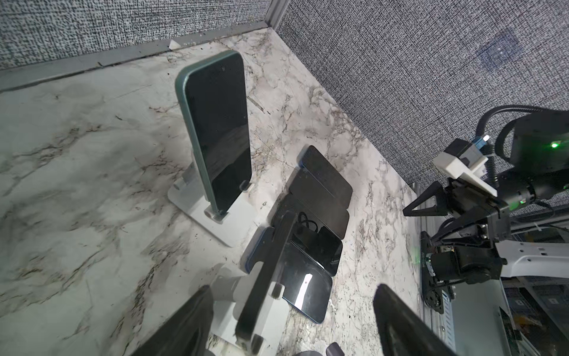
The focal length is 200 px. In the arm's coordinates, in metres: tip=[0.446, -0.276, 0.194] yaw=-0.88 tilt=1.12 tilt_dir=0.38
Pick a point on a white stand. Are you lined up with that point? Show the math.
White stand: pixel (230, 227)
Spot straight below the gripper: (272, 300)
Offset right in the picture ≈ 0.015 m (measured parallel to the ground, though from here the point appears left of the landing spot)
Offset up in the picture ≈ 0.092 m
Picture right, in the arm's axes = (cos(yaw), sin(yaw)) = (cos(-0.88), sin(-0.88)) = (0.637, -0.771)
Picture up, in the arm's axes = (-sin(yaw), cos(yaw)) = (0.771, 0.637)
Move = offset right × picture right + offset up × picture up = 0.015 × (0.637, -0.771) + 0.092 × (0.771, 0.637) = (0.080, 0.047) m
Goal = tip + move = (0.446, -0.276) + (0.080, 0.047) = (0.526, -0.229) m
Length of the move = √(0.080² + 0.047²) = 0.093 m
Lined up (within 0.02 m)? 0.093 ≥ 0.02, so no
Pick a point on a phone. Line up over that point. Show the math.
Phone: pixel (210, 82)
Spot straight below the gripper: (272, 300)
Offset right in the picture ≈ -0.060 m
Offset up in the picture ≈ 0.130 m
Picture right, in the arm's axes = (cos(yaw), sin(yaw)) = (cos(-0.88), sin(-0.88)) = (0.637, -0.771)
Picture up, in the arm's axes = (-sin(yaw), cos(yaw)) = (0.771, 0.637)
Move = offset right × picture right + offset up × picture up = -0.060 × (0.637, -0.771) + 0.130 × (0.771, 0.637) = (0.062, 0.129) m
Goal = tip + move = (0.446, -0.276) + (0.062, 0.129) = (0.508, -0.147) m
Length of the move = √(0.062² + 0.129²) = 0.143 m
Lined up before the move (within 0.02 m)? 0.143 ≥ 0.02, so no
